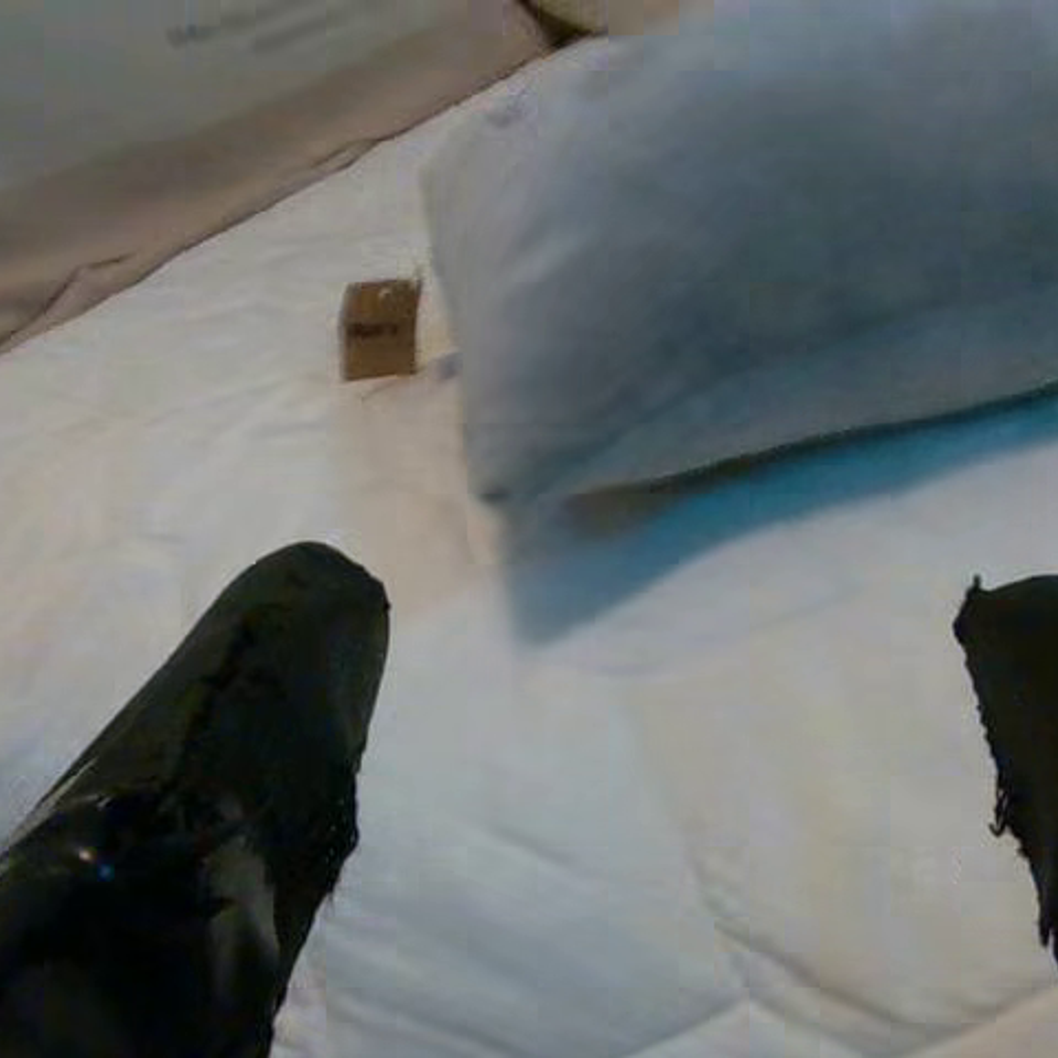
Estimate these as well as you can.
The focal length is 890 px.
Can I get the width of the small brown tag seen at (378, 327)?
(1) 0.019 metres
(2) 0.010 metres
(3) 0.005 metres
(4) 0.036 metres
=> (4)
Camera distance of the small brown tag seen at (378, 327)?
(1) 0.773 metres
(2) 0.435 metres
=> (2)
